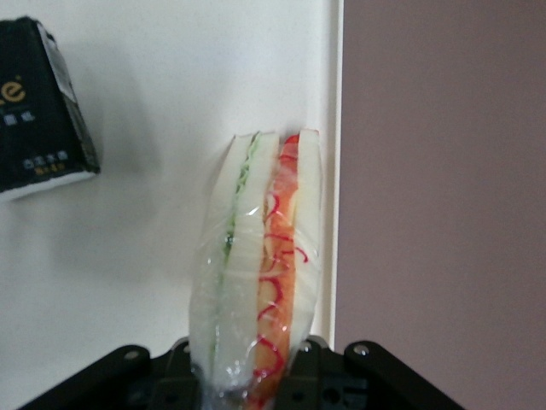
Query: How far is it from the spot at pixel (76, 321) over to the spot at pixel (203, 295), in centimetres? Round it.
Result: 12 cm
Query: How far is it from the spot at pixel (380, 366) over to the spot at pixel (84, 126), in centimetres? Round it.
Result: 17 cm
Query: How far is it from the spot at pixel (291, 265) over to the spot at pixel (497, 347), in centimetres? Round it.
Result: 23 cm
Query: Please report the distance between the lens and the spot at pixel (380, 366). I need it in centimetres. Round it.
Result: 10 cm
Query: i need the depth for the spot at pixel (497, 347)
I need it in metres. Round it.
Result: 0.25 m
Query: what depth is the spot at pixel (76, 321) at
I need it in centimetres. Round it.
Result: 18 cm
